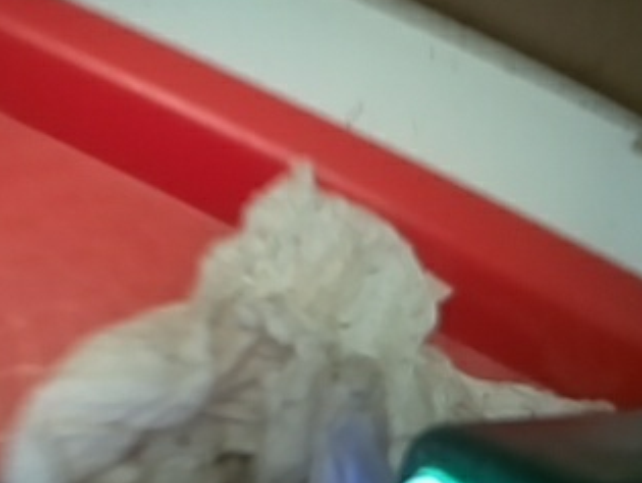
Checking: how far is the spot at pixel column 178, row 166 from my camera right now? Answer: 10.9 centimeters
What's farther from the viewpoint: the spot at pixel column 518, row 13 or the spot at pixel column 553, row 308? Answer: the spot at pixel column 518, row 13
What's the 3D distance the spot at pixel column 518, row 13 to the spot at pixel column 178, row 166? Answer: 7.5 centimeters
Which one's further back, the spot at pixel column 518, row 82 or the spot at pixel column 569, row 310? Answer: the spot at pixel column 518, row 82
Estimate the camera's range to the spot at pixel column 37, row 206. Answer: 10.5 centimeters
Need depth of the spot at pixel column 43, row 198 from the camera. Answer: 10.6 centimeters
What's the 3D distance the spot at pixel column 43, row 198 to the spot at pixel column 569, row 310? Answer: 8.4 centimeters
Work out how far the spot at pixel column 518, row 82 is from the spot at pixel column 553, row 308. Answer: 5.5 centimeters
